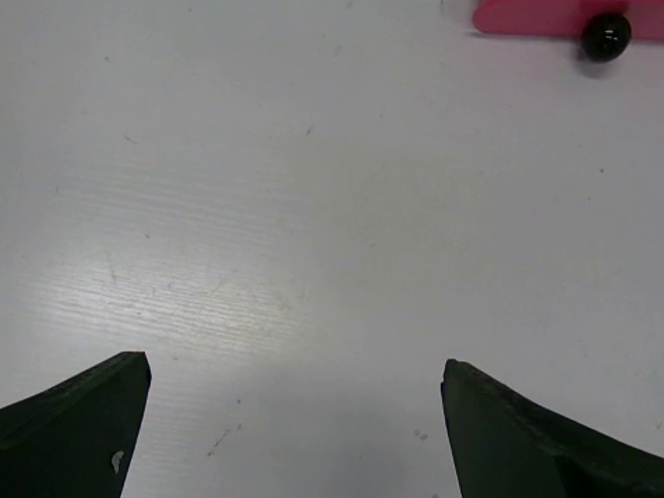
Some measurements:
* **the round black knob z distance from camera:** 35.5 centimeters
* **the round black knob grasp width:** 2.9 centimeters
